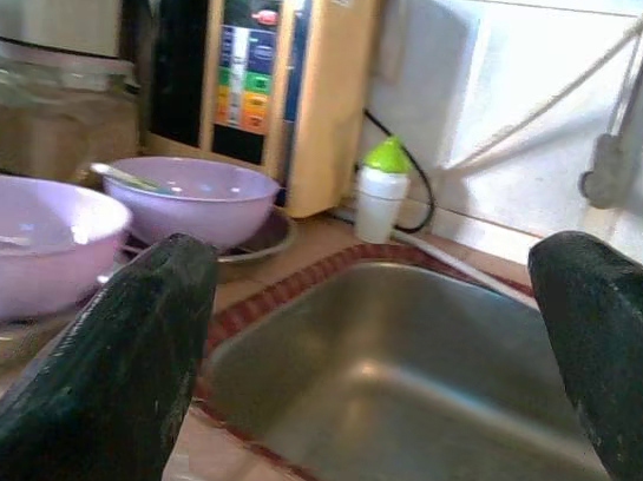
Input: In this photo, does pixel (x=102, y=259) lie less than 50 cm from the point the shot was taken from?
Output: yes
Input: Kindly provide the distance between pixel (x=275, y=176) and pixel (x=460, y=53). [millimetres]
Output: The estimated distance from pixel (x=460, y=53) to pixel (x=275, y=176) is 257 mm.
